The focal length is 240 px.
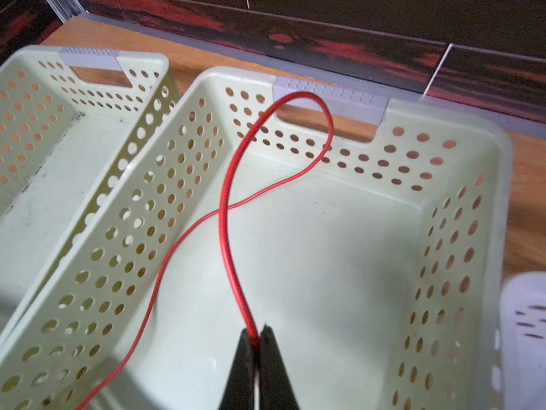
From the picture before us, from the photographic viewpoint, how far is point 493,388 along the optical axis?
0.097 m

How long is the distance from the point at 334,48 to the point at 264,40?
99 mm

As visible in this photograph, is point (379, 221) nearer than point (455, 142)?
No

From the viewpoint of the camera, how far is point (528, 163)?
0.221 meters

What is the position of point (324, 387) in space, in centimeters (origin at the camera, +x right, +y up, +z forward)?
(3.4, -11.6, 16.5)

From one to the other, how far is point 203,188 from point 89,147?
0.591 ft

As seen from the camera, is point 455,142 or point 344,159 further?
point 344,159

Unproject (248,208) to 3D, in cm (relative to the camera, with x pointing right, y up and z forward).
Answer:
(-2.3, -0.3, 22.5)

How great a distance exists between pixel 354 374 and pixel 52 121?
41.5cm

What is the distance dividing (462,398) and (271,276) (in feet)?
0.407

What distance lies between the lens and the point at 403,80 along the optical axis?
0.282 metres

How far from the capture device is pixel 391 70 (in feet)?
0.912

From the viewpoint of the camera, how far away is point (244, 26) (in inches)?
12.64

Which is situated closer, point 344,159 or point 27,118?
point 344,159

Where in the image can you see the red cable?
[224,222]

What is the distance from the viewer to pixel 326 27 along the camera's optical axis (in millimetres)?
273

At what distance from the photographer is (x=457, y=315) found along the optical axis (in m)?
0.122

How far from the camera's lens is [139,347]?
7.25 inches
